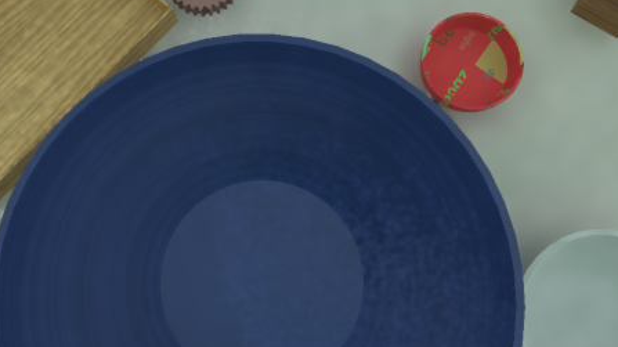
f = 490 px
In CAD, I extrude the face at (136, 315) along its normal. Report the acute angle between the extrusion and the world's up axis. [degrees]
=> Around 45 degrees.
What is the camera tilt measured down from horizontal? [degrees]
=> Around 80 degrees.
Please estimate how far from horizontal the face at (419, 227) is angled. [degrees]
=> Around 50 degrees.
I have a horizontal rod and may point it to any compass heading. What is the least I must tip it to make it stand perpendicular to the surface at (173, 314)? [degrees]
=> Around 89 degrees.
